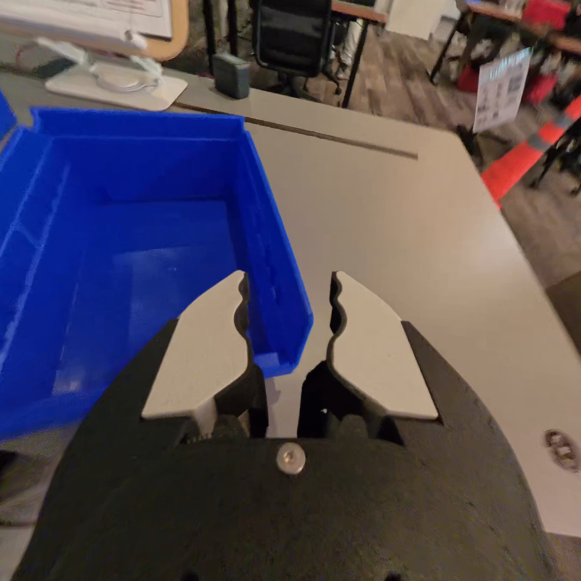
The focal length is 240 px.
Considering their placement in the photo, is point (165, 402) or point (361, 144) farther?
point (361, 144)

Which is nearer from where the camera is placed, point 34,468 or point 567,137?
point 34,468

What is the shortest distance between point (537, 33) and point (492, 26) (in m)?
2.021

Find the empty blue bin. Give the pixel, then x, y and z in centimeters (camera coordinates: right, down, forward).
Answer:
[276, 251], at (-1.2, -3.4, 21.2)

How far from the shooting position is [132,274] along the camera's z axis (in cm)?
27.1

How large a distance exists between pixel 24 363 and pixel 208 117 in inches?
11.54

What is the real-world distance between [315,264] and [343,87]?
329.9 cm

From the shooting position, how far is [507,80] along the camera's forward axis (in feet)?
5.941

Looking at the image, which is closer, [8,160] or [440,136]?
[8,160]

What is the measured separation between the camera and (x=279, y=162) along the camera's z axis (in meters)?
0.439

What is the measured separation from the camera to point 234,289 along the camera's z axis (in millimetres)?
110

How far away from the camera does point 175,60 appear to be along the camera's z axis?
7.758ft

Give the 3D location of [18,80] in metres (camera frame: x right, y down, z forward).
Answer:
(-0.514, -0.397, 0.460)

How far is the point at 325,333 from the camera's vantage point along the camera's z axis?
0.269 meters

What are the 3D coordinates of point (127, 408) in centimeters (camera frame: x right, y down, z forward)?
(-4.2, 3.0, 6.2)

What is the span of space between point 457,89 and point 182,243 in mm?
4618

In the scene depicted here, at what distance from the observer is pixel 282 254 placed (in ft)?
0.657

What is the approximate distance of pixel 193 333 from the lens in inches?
3.39
